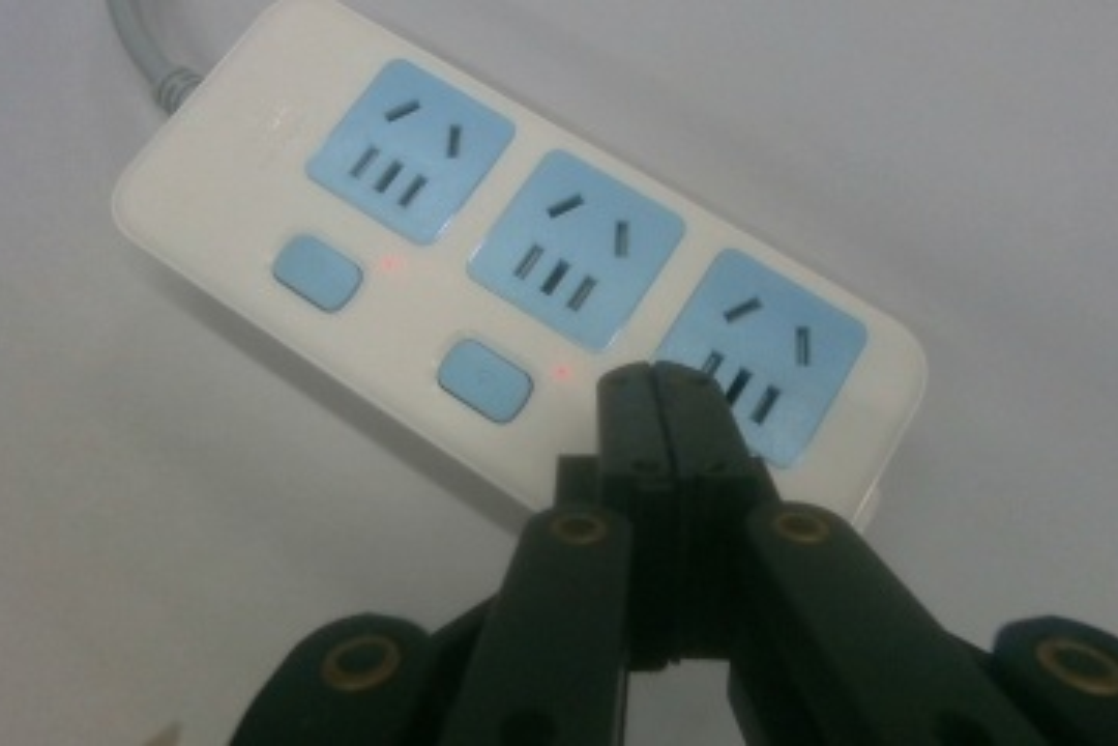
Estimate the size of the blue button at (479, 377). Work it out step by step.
Physical size ≈ 1.8 cm
Edges: (448, 358), (524, 406)
Size in the image = √((524 - 448)² + (406 - 358)²) = 90 px
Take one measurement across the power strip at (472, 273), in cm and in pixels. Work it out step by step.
Physical size ≈ 16.5 cm
Edges: (186, 106), (870, 505)
Size in the image = √((870 - 186)² + (505 - 106)²) = 792 px
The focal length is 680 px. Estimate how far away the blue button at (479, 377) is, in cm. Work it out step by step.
Depth = focal length × physical size / size in the image = 680 × 1.8 / 90 = 13.6 cm
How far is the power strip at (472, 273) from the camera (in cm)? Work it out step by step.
Depth = focal length × physical size / size in the image = 680 × 16.5 / 792 = 14.2 cm
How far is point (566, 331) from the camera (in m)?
0.134
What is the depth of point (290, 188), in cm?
14.1
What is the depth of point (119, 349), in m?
0.164
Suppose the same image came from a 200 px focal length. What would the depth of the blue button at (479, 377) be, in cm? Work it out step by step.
Depth = focal length × physical size / size in the image = 200 × 1.8 / 90 = 4.0 cm
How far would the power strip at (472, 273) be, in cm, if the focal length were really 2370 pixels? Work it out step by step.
Depth = focal length × physical size / size in the image = 2370 × 16.5 / 792 = 49.4 cm
